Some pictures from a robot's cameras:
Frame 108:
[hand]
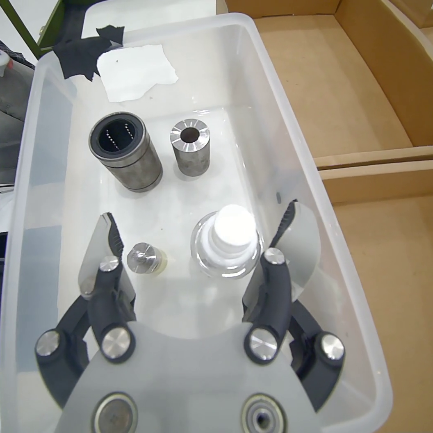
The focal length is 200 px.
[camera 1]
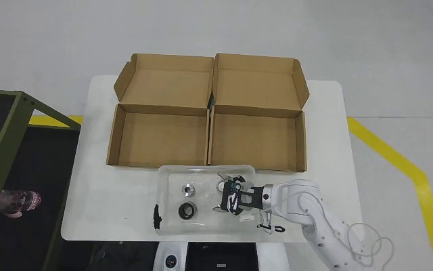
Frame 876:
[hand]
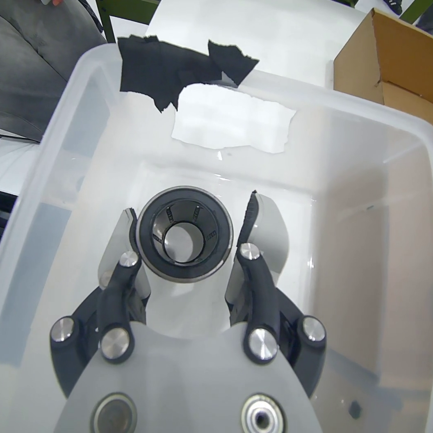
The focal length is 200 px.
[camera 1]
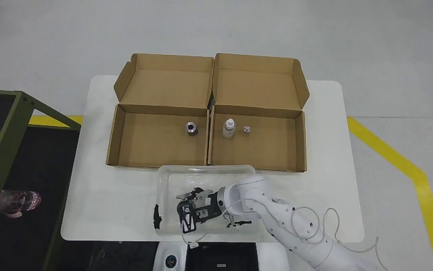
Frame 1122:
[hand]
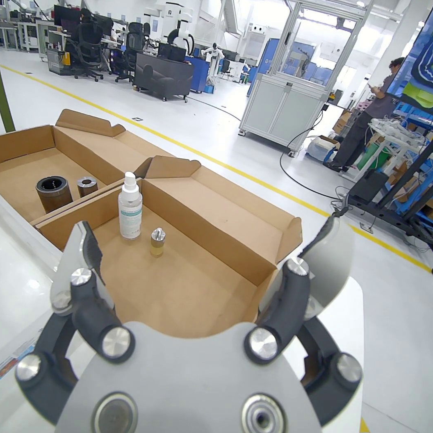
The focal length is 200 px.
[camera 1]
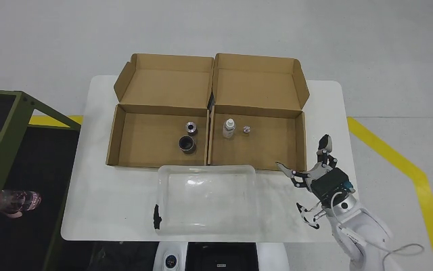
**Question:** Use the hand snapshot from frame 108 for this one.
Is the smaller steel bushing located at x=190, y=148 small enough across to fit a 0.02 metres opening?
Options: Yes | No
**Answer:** No

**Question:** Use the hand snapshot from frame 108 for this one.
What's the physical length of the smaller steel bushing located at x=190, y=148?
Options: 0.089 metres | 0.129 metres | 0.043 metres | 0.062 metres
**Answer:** 0.062 metres

